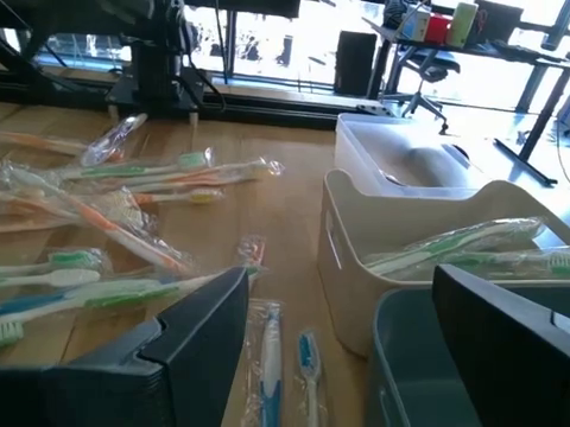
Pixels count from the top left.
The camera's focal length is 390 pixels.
From where the picture was taken, the spot at (379, 209) is about 13.8 inches away.
In this photo, of the spot at (296, 269) and the spot at (171, 76), the more distant one is the spot at (171, 76).
The distance from the camera to the white bin seen at (406, 154) is 20.5 inches.
Looking at the spot at (215, 351) and the spot at (267, 151), the one further back is the spot at (267, 151).
The white bin seen at (406, 154) and the spot at (379, 209) sit about 8.1 inches from each other.
Between the spot at (565, 23) and the spot at (343, 260), the object deeper in the scene is the spot at (565, 23).
